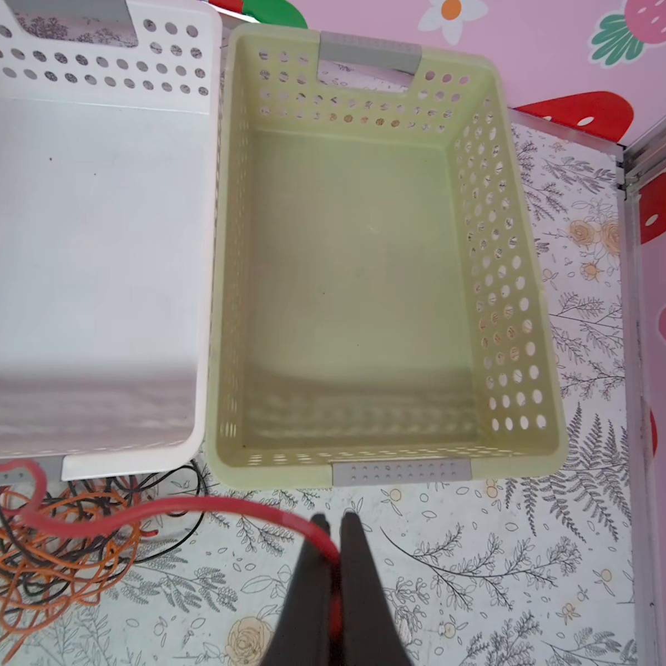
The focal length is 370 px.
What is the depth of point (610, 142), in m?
0.443
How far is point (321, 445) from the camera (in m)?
0.277
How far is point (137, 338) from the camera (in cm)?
27.6
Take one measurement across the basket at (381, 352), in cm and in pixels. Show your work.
Real span ≈ 29.3 cm
Edges: (386, 42), (386, 480)
Span in pixels = 480 - 42 = 438 px
